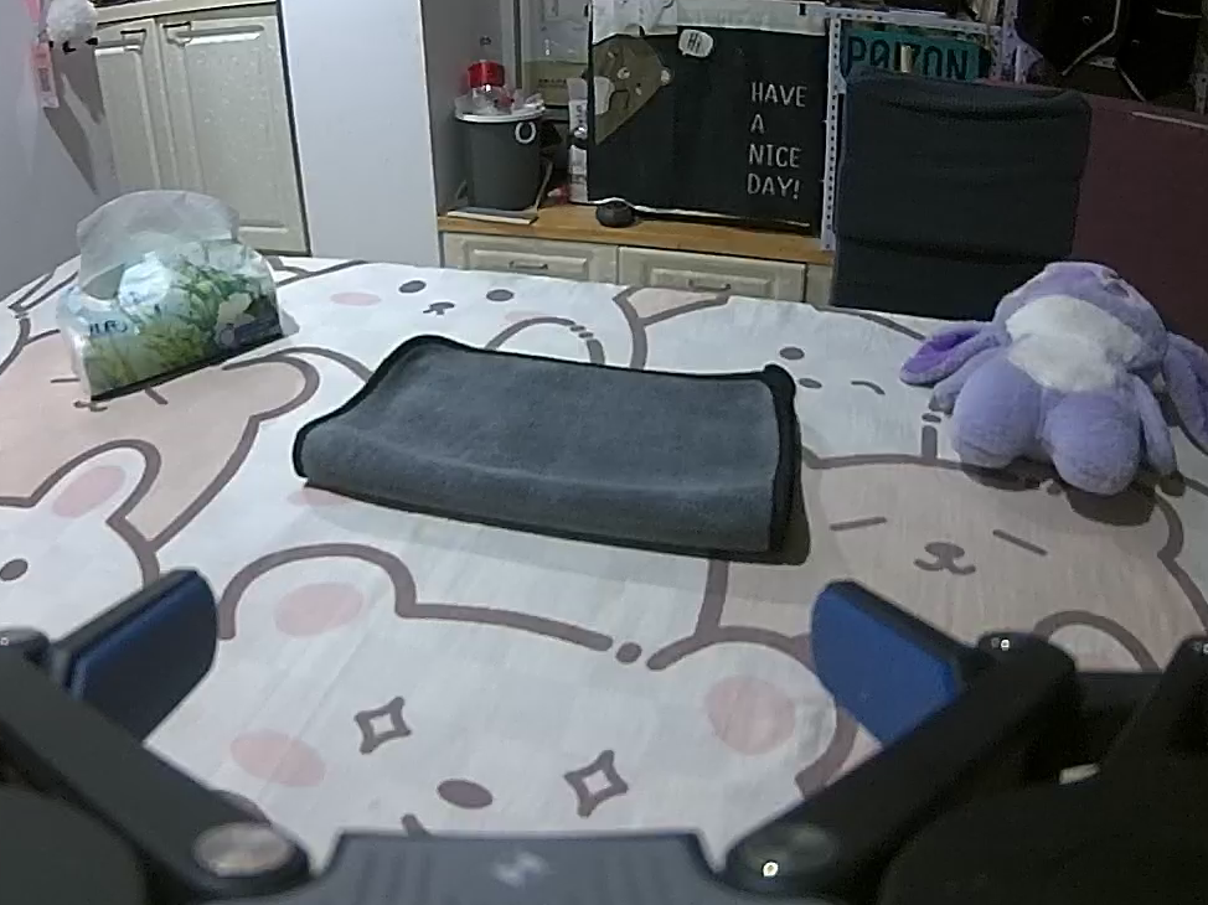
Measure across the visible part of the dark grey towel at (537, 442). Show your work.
Physical size ~ 31.2 cm
Edges: (310, 423), (797, 465)
Size in the image = sqrt((797 - 310)**2 + (465 - 423)**2) = 489 px
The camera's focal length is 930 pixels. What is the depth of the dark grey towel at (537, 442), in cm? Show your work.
Distance from the camera = focal length * physical size / size in the image = 930 * 31.2 / 489 = 59.3 cm
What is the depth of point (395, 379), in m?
0.680
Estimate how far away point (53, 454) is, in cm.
62.9
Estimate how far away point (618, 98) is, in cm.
234.4
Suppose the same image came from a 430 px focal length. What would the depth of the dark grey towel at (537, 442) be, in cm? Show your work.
Distance from the camera = focal length * physical size / size in the image = 430 * 31.2 / 489 = 27.4 cm
